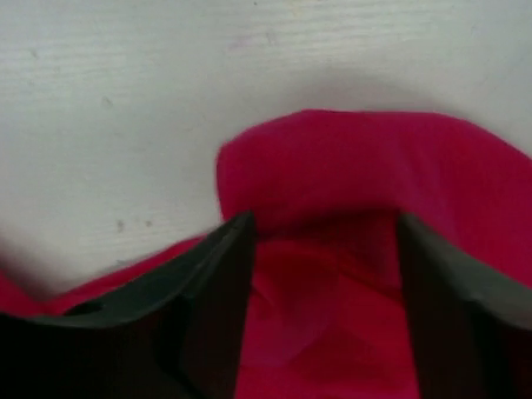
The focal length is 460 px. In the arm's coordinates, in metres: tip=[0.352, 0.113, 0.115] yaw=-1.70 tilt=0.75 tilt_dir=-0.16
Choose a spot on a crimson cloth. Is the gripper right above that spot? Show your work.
Crimson cloth: at (414, 173)
Where the gripper would land: (324, 201)
Error right in the image: about 0.040 m
Error up in the image: about 0.007 m
Image right, in the arm's axes = (cos(yaw), sin(yaw)) = (cos(-1.70), sin(-1.70)) = (-0.129, -0.992)
Image up, in the arm's axes = (-sin(yaw), cos(yaw)) = (0.992, -0.129)
Move = error right * image right + error up * image up = 0.040 * (-0.129, -0.992) + 0.007 * (0.992, -0.129) = (0.002, -0.041) m
New position = tip + move = (0.352, 0.113) + (0.002, -0.041) = (0.354, 0.072) m
Distance to move = sqrt(0.002^2 + (-0.041)^2) = 0.041 m
Lined up (within 0.02 m)? 0.041 >= 0.02, so no
